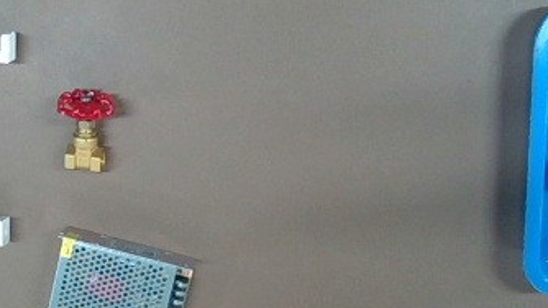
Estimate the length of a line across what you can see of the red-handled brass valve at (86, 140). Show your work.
Actual size ≈ 7.3 cm
Opposite edges: (86, 89), (86, 169)
Apparent size = 169 - 89 = 80 px
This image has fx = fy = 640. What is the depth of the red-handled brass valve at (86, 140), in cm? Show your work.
Distance from the camera = focal length · actual size / apparent size = 640 · 7.3 / 80 = 58.4 cm
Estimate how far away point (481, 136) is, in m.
0.585
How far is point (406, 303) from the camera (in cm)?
62.4
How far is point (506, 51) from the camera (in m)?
0.567
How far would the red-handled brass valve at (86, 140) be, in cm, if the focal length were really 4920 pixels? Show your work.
Distance from the camera = focal length · actual size / apparent size = 4920 · 7.3 / 80 = 448.9 cm
